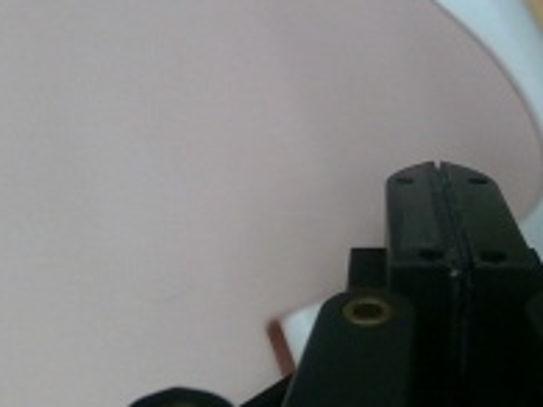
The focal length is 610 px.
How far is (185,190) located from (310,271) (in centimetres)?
4.3

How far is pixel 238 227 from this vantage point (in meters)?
0.175

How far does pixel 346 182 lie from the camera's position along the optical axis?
0.173m

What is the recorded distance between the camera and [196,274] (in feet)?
0.567

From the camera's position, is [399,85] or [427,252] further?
[399,85]

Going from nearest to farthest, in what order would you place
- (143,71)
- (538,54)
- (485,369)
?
(485,369) → (538,54) → (143,71)

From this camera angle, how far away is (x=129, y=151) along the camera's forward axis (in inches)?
7.30

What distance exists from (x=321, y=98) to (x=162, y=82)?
4.8 centimetres

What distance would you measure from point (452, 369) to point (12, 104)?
0.531ft

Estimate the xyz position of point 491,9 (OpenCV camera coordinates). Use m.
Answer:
(0.068, -0.060, 0.178)

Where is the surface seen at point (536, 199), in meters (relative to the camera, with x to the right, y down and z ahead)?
(0.073, -0.001, 0.158)

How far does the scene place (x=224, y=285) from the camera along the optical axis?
17.1cm

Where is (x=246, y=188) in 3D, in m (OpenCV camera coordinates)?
(-0.006, -0.005, 0.178)

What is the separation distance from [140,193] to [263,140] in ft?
0.124

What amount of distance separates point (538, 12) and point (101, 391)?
0.916 ft

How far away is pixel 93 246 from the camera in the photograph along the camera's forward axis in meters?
0.179

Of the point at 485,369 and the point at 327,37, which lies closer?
the point at 485,369

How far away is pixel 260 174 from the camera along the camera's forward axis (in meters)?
0.178

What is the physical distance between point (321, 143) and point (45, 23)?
0.096 m

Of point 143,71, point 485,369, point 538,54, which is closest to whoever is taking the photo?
point 485,369

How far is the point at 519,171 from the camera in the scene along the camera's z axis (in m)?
0.161

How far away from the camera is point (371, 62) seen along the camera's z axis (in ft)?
0.595

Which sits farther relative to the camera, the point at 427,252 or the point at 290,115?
the point at 290,115
